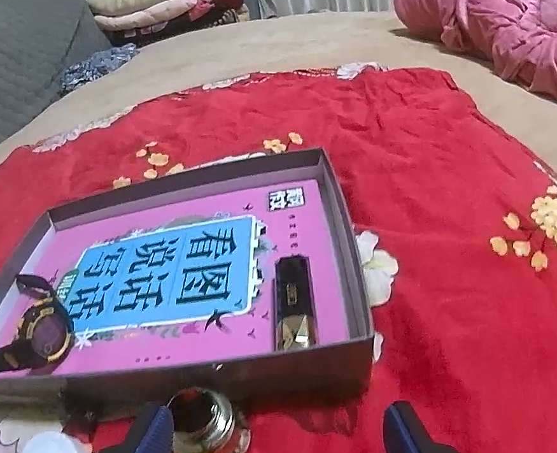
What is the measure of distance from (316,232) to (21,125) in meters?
1.143

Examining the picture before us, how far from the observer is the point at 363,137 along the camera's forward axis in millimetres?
442

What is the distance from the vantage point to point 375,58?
77.3 centimetres

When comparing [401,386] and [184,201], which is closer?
[401,386]

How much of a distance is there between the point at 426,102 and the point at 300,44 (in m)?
0.598

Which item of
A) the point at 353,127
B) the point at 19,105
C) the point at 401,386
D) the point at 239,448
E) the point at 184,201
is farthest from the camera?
the point at 19,105

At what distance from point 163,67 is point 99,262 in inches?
34.87

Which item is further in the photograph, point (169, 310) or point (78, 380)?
point (169, 310)

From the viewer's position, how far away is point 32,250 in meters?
0.350

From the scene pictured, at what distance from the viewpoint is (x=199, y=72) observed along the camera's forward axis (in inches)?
34.47

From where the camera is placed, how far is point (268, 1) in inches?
96.34

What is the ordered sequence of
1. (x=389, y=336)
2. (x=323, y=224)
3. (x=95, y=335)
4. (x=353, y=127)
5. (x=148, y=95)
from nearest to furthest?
(x=389, y=336)
(x=95, y=335)
(x=323, y=224)
(x=353, y=127)
(x=148, y=95)

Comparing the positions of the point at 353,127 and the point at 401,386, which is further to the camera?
the point at 353,127

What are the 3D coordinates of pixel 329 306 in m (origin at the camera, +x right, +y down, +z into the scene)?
(0.031, 0.049, 0.237)

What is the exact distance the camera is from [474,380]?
0.583ft

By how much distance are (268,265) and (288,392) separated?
0.349ft

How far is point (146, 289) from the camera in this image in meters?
0.280

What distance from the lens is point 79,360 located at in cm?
23.3

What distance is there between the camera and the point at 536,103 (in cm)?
54.1

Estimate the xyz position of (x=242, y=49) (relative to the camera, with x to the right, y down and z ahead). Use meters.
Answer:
(-0.101, -0.511, 1.042)

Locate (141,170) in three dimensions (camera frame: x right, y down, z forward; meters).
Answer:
(-0.161, -0.071, 0.444)

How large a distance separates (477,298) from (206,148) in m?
0.349

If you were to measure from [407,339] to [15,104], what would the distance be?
1283mm
